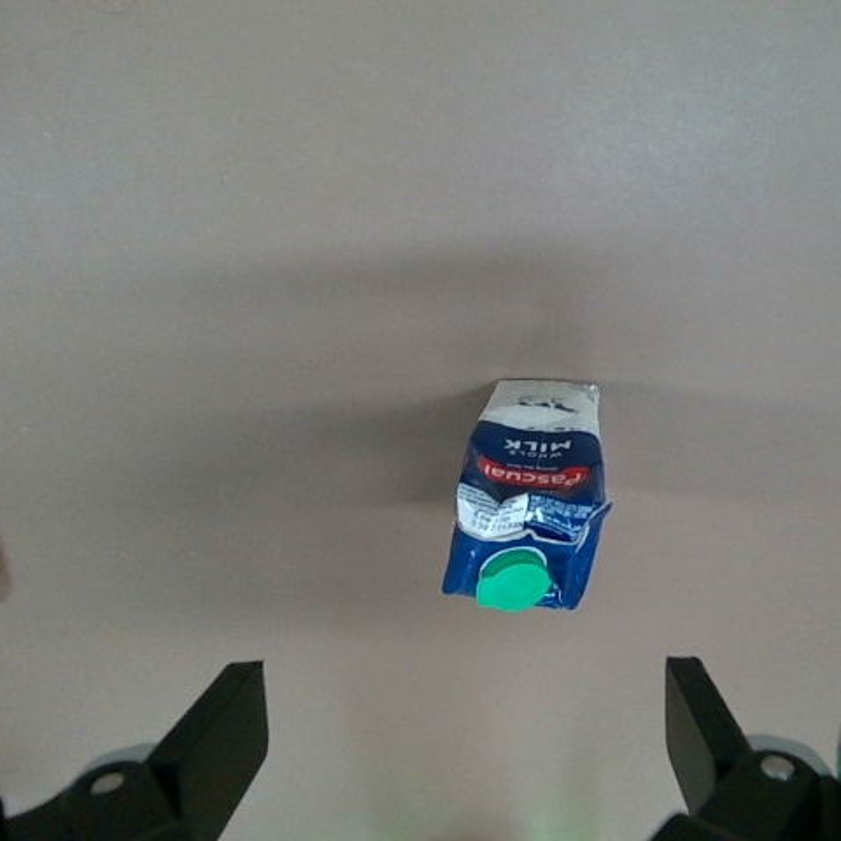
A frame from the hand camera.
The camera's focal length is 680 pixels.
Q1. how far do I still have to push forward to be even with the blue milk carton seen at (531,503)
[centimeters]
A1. roughly 14.0 cm

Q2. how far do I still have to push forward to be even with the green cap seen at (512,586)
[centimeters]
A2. roughly 14.5 cm

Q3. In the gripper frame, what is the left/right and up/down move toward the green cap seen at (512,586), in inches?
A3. right 0.5 in / down 1.3 in

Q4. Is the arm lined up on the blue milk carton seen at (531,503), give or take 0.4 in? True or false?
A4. false

